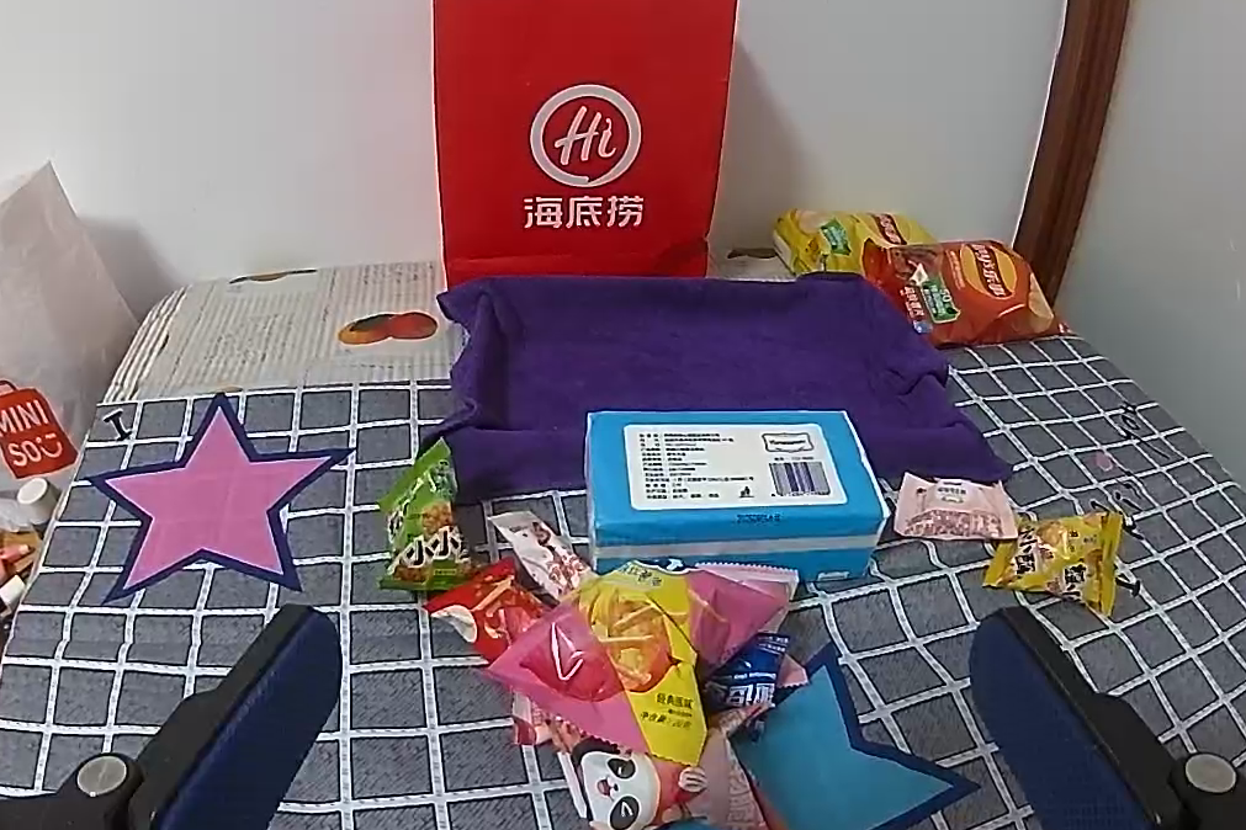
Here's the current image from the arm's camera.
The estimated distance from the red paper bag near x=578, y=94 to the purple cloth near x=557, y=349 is 0.20 metres.
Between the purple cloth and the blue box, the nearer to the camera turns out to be the blue box.
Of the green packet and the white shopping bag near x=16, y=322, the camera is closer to the green packet.
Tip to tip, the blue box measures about 0.16 metres.
